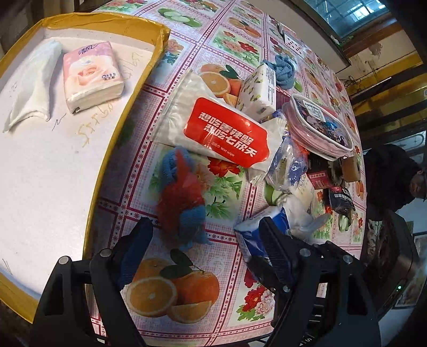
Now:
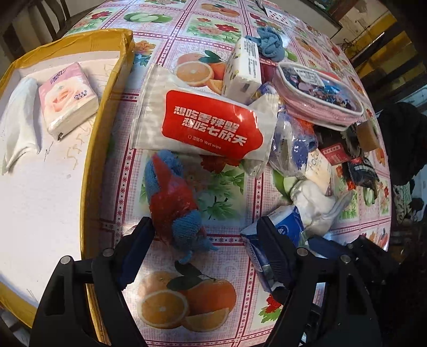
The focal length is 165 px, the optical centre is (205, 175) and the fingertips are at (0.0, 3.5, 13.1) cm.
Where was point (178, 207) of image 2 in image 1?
[188, 200]
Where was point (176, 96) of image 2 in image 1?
[205, 103]
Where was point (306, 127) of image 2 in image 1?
[303, 152]
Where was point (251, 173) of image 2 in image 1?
[251, 181]
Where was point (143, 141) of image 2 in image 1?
[163, 136]
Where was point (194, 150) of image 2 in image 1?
[210, 153]
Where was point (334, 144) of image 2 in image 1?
[320, 171]
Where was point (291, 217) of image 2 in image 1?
[279, 217]
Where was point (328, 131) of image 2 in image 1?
[319, 159]
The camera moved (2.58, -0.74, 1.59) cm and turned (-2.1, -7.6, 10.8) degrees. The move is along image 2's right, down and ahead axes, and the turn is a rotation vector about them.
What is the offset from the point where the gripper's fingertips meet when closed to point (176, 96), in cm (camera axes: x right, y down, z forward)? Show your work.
In image 1: (205, 103)
Lens distortion: small
Without the rotation = (205, 103) rotated by (2.1, 7.6, -10.8) degrees = (213, 95)
Shift in x = 213 - 176 = 37 px
Pixels from centre = 213 - 205 = 8 px
Depth = (focal length · move right - pixels from centre · move ahead) / shift = (165 · 2.58 - 8 · 1.59) / 37 = (425.7 - 12.72) / 37 = 412.98 / 37 = 11.2 cm
Right of the camera ≈ -2.1 cm
Down from the camera ≈ -5.9 cm
Offset = (right, down, depth) - fingertips = (-2.1, -5.9, 11.2) - (0.0, 3.5, 13.1) = (-2.1, -9.4, -1.9) cm
Would closing now pinch that exact spot? no
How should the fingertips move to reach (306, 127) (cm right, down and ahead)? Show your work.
In image 1: (303, 152)
Lens distortion: too large to triangulate
Estimated depth ≈ 13.0 cm
Right of the camera ≈ 9.6 cm
Down from the camera ≈ -4.5 cm
Offset = (right, down, depth) - fingertips = (9.6, -4.5, 13.0) - (0.0, 3.5, 13.1) = (9.6, -8.0, -0.1) cm
Would closing now pinch that exact spot? no
